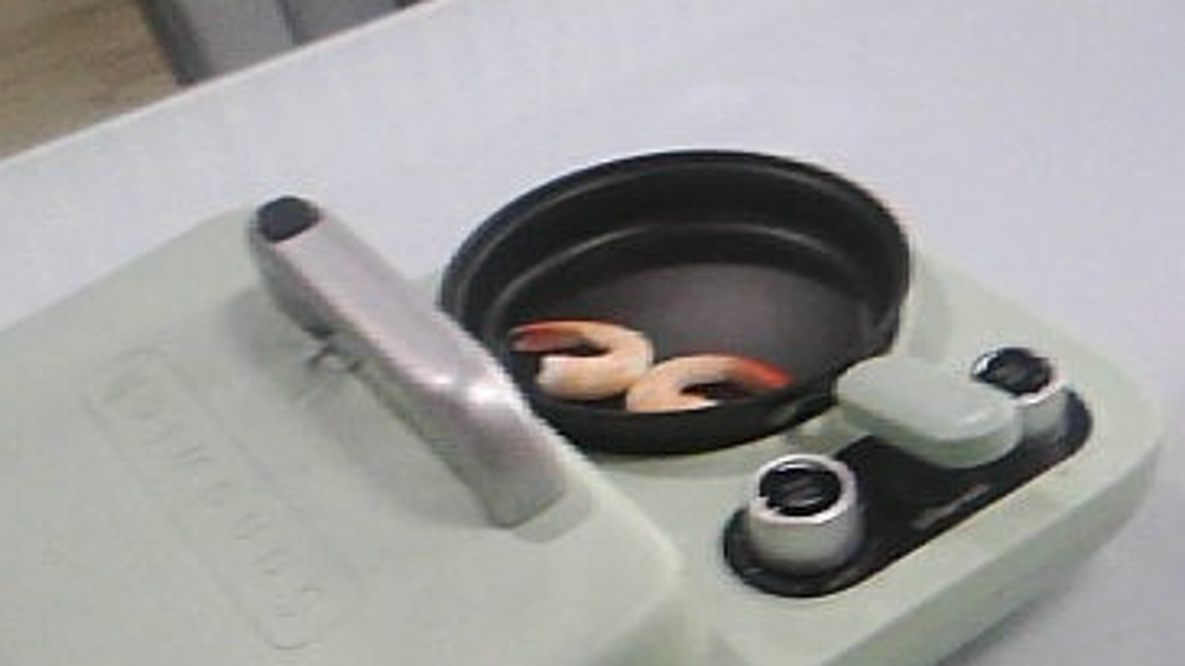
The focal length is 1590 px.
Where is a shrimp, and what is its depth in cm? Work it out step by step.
Position in the image: (595, 362)
Opposite edges: (540, 360), (650, 360)
Size in the image = 650 − 540 = 110 px
True size ≈ 3.8 cm
Depth = focal length × true size ÷ size in the image = 1590 × 3.8 ÷ 110 = 54.9 cm
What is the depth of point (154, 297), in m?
0.506
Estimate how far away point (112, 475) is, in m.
0.450
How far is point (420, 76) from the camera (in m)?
0.859
